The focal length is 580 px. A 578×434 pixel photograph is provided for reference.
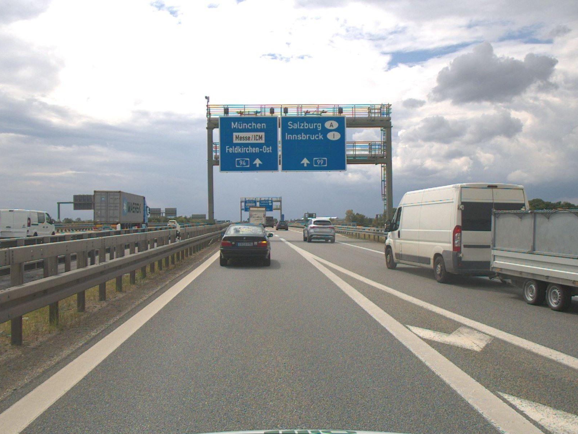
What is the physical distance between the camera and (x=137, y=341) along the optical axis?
729 centimetres

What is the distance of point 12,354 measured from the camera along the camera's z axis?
676 cm

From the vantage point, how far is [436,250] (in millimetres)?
15433

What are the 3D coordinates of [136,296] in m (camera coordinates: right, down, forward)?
(-3.12, 1.54, 11.83)

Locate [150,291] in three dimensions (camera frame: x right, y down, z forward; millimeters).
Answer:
(-2975, 1533, 12526)

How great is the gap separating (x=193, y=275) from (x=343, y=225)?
4584 centimetres

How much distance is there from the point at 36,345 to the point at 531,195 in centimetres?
1135

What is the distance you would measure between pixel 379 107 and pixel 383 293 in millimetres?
38436

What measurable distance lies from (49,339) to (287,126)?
40.3 metres

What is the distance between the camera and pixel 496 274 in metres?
13.7

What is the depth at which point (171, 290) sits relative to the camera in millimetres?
12493

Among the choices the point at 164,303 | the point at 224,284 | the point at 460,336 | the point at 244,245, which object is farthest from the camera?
the point at 244,245

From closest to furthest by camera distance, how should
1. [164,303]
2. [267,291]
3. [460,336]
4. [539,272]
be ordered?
[460,336], [164,303], [539,272], [267,291]

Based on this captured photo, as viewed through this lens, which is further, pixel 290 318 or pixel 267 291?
pixel 267 291

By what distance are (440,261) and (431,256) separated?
680 mm

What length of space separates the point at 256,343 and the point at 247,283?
6.79m

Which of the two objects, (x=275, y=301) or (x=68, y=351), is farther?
(x=275, y=301)

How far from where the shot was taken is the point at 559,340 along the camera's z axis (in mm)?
7678

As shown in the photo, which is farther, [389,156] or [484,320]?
[389,156]

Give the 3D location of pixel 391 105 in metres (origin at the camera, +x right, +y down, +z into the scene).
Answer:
(8.41, -8.74, 48.07)

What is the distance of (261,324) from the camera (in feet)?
28.0

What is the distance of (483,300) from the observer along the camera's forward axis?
38.1 feet

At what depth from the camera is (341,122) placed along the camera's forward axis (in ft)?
155
